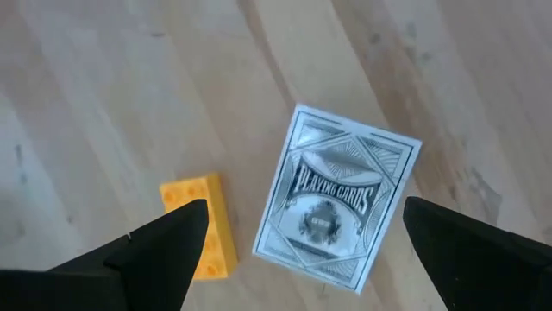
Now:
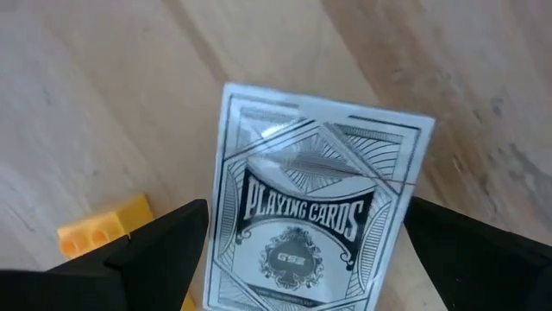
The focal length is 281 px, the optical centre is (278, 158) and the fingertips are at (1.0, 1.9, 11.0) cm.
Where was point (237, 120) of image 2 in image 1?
[301, 127]
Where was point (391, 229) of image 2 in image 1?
[389, 208]
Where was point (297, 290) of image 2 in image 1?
[321, 245]
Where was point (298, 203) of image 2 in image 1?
[331, 185]
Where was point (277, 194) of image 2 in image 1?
[318, 177]
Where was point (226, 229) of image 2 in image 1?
[280, 196]
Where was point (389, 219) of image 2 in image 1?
[388, 202]
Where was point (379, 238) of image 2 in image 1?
[380, 214]
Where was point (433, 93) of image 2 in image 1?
[423, 126]
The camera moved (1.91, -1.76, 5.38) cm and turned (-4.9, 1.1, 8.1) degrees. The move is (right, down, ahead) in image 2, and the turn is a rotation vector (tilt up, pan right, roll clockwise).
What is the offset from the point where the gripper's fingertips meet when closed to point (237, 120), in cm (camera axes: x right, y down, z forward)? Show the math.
In image 1: (301, 127)
Lens distortion: small
Corrected for the turn = (301, 127) rotated by (4.9, -1.1, -8.1) degrees = (290, 100)
Shift in x = 290 - 237 = 53 px
Pixels from centre = 290 - 278 = 12 px
Depth = (focal length * move right - pixels from centre * move ahead) / shift = (281 * 1.91 - 12 * 5.38) / 53 = (536.71 - 64.56) / 53 = 472.15 / 53 = 8.9 cm
Right of the camera = (x - centre x) * depth / focal length = (237 - 278) * 8.9 / 281 = -1.3 cm
Down from the camera = (y - centre y) * depth / focal length = (120 - 158) * 8.9 / 281 = -1.2 cm
From the fingertips = (right, down, depth) - fingertips = (-1.3, -1.2, 8.9) - (1.0, 1.9, 11.0) = (-2.3, -3.1, -2.1) cm
Between the fingers? no
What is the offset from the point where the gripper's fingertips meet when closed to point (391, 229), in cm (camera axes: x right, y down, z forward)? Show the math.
In image 1: (389, 208)
Lens distortion: small
Corrected for the turn = (389, 208) rotated by (4.9, -1.1, -8.1) degrees = (386, 168)
Shift in y = 168 - 229 = -61 px
Pixels from centre = 168 - 158 = 10 px
Depth = (focal length * move down - pixels from centre * move ahead) / shift = (281 * (-1.76) - 10 * 5.38) / (-61) = (-494.56 - 53.8) / (-61) = -548.36 / (-61) = 9.0 cm
Right of the camera = (x - centre x) * depth / focal length = (391 - 278) * 9.0 / 281 = 3.6 cm
Down from the camera = (y - centre y) * depth / focal length = (229 - 158) * 9.0 / 281 = 2.3 cm
From the fingertips = (right, down, depth) - fingertips = (3.6, 2.3, 9.0) - (1.0, 1.9, 11.0) = (2.6, 0.4, -2.0) cm
Between the fingers? maybe
